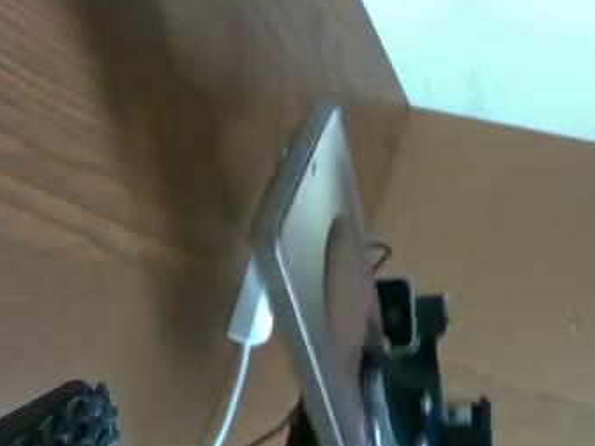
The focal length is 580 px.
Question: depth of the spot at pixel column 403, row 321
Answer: approximately 12.1 inches

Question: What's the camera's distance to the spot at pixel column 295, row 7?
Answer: approximately 21.5 inches

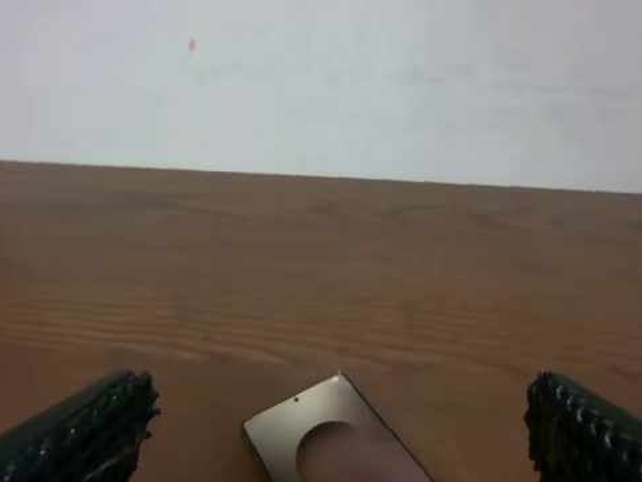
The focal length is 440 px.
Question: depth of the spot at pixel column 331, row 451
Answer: approximately 10.1 inches

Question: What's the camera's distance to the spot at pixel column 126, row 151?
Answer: approximately 25.3 inches

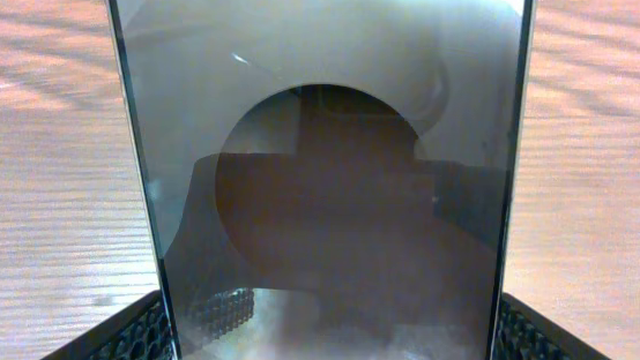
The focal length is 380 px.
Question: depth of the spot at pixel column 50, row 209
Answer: approximately 6.5 inches

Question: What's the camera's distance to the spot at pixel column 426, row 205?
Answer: approximately 3.4 inches

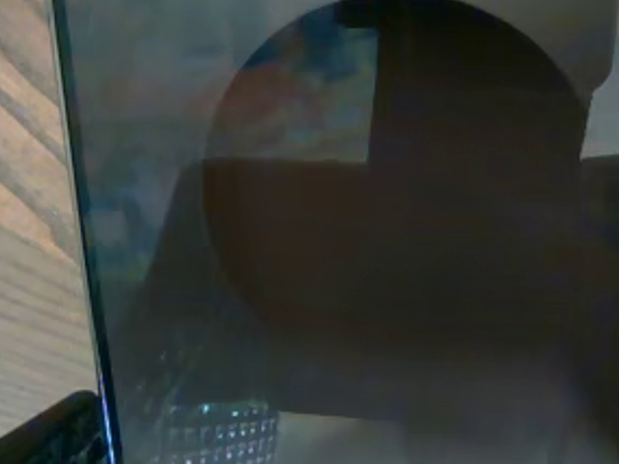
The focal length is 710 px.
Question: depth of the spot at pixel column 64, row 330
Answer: approximately 11.3 inches

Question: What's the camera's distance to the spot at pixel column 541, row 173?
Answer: approximately 3.1 inches

